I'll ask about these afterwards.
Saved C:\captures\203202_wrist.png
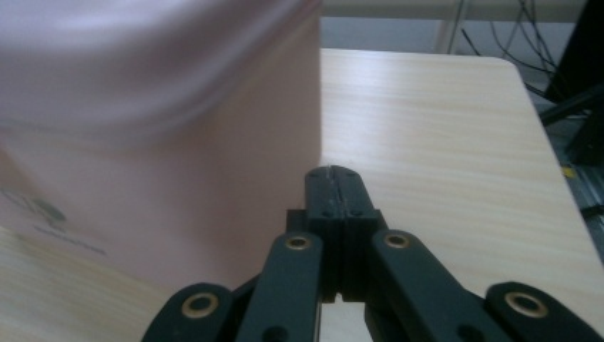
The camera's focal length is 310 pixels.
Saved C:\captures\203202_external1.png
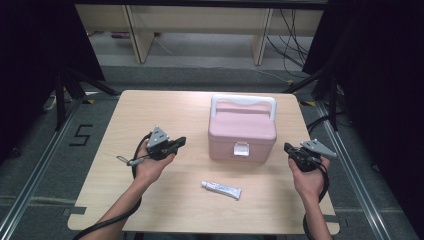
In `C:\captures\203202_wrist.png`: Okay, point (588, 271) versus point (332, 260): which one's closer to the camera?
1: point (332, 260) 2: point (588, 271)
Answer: 1: point (332, 260)
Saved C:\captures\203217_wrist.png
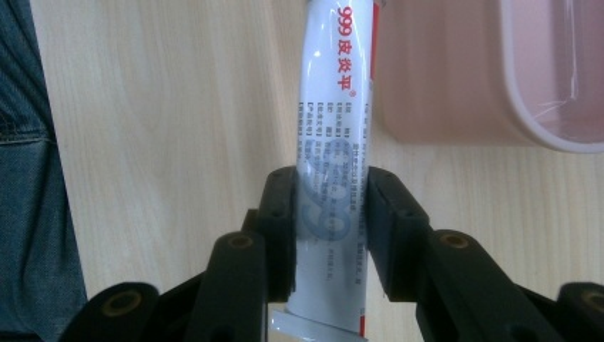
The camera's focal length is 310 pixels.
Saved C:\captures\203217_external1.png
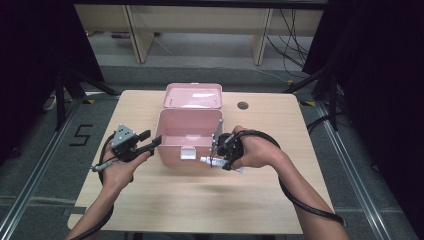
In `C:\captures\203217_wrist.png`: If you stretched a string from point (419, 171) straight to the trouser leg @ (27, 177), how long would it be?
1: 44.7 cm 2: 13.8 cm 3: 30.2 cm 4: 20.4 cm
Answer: 3: 30.2 cm
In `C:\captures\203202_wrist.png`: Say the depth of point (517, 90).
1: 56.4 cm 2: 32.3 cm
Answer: 2: 32.3 cm
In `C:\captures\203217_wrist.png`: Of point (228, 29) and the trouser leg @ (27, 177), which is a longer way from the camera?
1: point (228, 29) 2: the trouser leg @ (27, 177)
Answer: 2: the trouser leg @ (27, 177)
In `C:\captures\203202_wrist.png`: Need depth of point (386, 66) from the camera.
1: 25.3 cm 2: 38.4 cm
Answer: 2: 38.4 cm
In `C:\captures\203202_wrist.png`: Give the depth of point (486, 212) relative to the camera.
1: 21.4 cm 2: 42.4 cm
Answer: 1: 21.4 cm
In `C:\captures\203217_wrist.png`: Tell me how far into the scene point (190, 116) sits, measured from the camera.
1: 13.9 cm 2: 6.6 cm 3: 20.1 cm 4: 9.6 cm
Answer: 3: 20.1 cm
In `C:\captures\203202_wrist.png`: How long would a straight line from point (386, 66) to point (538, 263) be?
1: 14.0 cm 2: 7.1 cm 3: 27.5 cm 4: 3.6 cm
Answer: 3: 27.5 cm
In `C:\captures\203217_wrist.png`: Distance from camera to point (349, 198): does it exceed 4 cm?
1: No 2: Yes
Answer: 2: Yes
